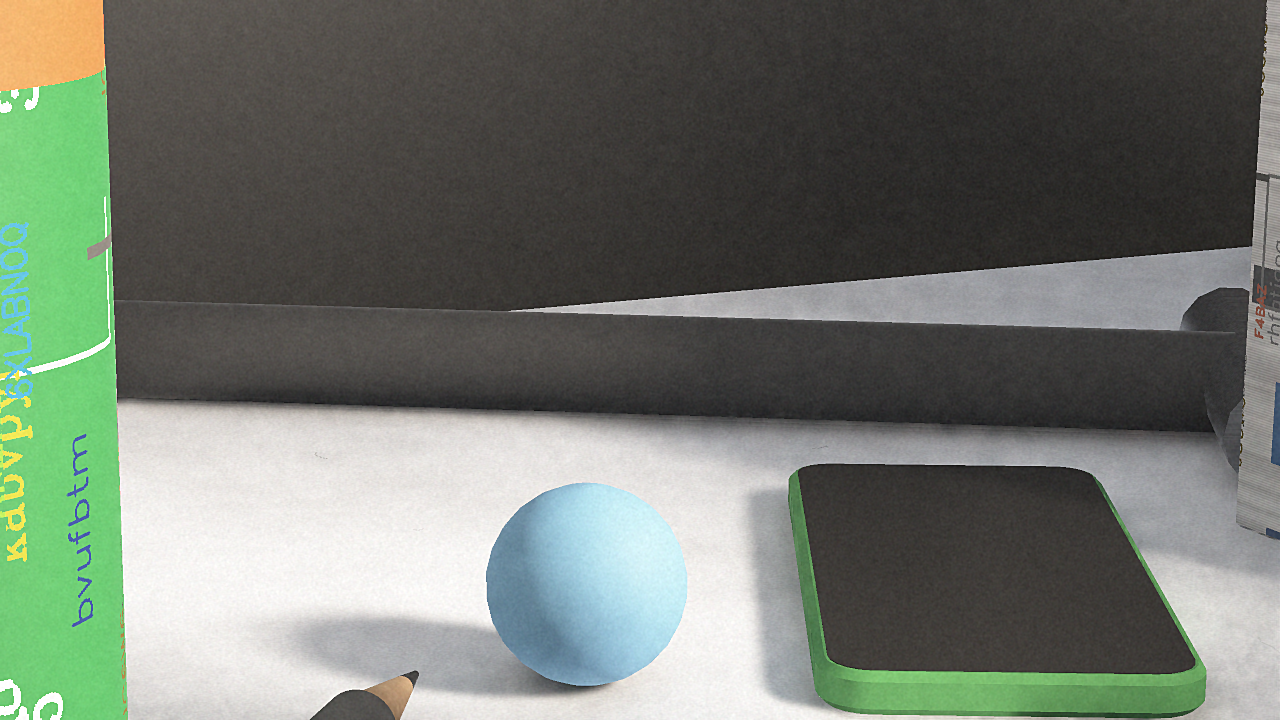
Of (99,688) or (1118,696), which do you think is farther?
(1118,696)

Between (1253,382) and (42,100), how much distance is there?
0.322m

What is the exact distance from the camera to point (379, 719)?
1.473ft

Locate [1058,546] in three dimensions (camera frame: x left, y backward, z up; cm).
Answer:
(-8.5, -55.6, -3.8)

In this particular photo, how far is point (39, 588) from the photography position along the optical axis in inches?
14.18

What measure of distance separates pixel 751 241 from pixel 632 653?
1.615ft

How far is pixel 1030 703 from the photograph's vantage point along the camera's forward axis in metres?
0.481

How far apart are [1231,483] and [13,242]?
0.363m

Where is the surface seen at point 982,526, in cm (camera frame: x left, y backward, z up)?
(-7.1, -57.0, -3.5)

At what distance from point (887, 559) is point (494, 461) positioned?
134mm

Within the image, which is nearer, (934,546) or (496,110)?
(934,546)

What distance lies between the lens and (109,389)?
1.223ft

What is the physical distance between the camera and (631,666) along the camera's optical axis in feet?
1.597

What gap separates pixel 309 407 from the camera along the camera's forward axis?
700 millimetres

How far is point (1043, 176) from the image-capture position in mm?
1013

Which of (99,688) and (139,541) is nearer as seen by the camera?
(99,688)

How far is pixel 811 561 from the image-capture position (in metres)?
0.545

